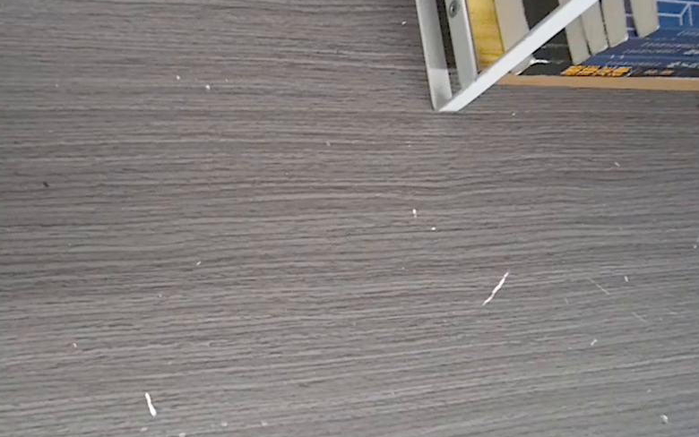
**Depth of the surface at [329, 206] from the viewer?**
The depth is 0.305 m.

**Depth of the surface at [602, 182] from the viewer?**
The depth is 0.388 m.

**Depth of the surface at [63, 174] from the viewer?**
The depth is 0.249 m.

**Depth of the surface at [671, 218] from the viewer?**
The depth is 0.403 m.

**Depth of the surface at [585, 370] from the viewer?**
The depth is 0.346 m.

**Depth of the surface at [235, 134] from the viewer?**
The depth is 0.293 m.

